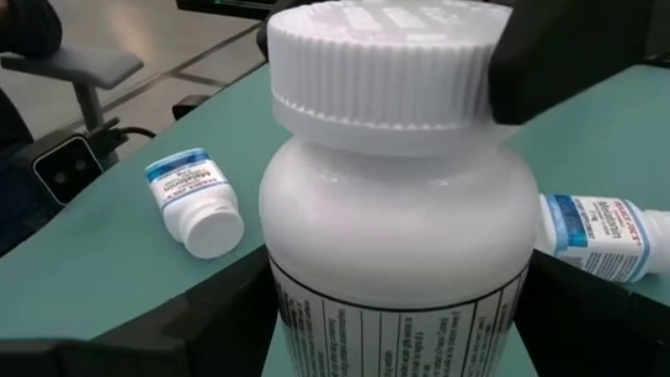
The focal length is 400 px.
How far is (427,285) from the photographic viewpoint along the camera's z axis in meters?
0.069

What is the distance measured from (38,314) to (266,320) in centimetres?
23.8

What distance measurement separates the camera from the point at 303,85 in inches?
2.62

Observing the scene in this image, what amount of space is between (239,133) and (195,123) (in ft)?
0.170

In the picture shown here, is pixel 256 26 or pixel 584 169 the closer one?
pixel 584 169

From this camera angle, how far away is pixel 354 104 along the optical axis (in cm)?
6.3

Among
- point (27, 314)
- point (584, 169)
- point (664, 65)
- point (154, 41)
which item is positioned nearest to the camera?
point (27, 314)

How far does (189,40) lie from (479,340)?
3086 mm

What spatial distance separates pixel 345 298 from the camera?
0.073 metres

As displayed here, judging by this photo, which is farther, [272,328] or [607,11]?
[272,328]

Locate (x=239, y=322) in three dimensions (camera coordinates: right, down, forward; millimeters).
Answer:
(-18, 26, 77)

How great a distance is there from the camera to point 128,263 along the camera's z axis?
281mm

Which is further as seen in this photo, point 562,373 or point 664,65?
point 664,65

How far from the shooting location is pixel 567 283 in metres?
0.076

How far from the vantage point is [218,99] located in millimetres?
445

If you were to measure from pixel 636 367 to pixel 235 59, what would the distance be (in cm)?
271.5

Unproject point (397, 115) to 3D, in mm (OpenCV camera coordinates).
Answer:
(10, -11, 62)

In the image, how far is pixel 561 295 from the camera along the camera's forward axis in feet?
0.253

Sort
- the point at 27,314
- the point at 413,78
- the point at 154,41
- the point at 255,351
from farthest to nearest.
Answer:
the point at 154,41
the point at 27,314
the point at 255,351
the point at 413,78

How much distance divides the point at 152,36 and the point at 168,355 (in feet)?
10.676

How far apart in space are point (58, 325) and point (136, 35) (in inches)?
123.02

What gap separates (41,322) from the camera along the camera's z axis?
250mm

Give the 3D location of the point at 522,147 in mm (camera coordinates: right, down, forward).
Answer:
(172, -38, 357)
